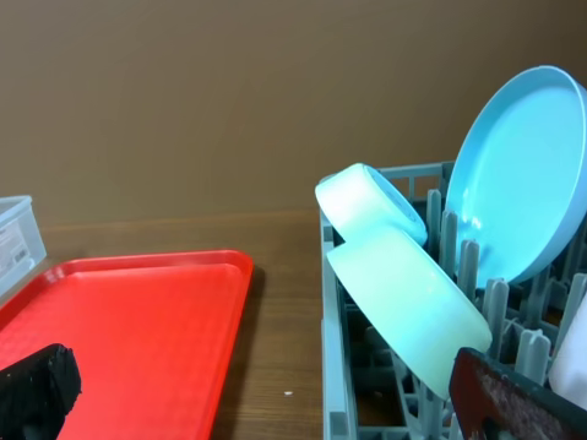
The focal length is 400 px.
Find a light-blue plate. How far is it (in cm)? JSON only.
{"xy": [525, 177], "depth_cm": 33.6}
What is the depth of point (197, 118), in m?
0.60
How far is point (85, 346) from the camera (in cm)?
40.5
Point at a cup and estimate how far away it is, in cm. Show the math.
Pixel: (418, 310)
Endpoints: (379, 332), (445, 275)
Apparent size = sqrt((445 - 379)**2 + (332 - 275)**2) = 87 px
Real size ~ 4.8 cm
Distance from the camera = focal length * real size / apparent size = 400 * 4.8 / 87 = 22.1 cm
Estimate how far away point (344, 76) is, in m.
0.55
